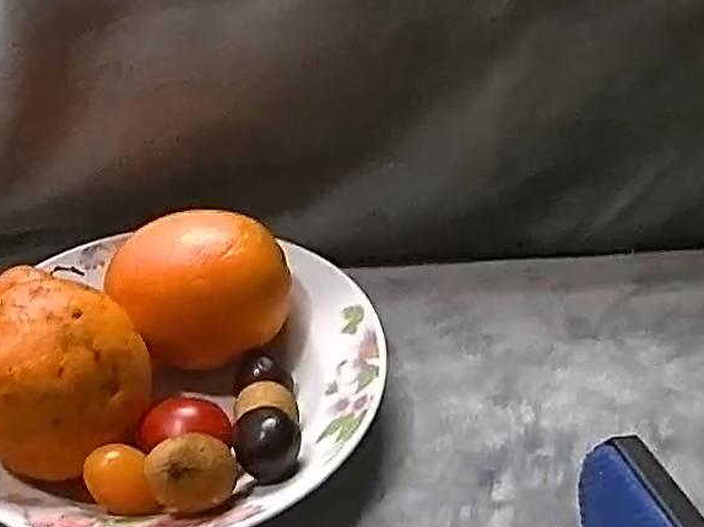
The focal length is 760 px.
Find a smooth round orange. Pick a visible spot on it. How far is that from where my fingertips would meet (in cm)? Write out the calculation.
Where the fingertips would meet: pixel (274, 433), depth ≈ 12.9 cm
Smooth round orange: pixel (201, 286), depth ≈ 28.3 cm
Forward = object depth - fingertip depth = 28.3 - 12.9 = 15.4 cm
Right of the fingertips ≈ -2.6 cm
Down from the fingertips ≈ -1.3 cm
Distance = √(forward² + right² + down²) = √(15.4² + (-2.6)² + (-1.3)²) = 15.7 cm
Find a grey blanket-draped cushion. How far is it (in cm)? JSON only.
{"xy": [201, 50], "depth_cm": 32.6}
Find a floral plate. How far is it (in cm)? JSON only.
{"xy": [361, 365], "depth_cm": 28.0}
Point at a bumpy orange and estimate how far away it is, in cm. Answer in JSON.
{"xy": [57, 378], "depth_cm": 23.7}
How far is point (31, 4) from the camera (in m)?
0.31
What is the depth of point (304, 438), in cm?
26.4
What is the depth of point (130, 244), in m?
0.30
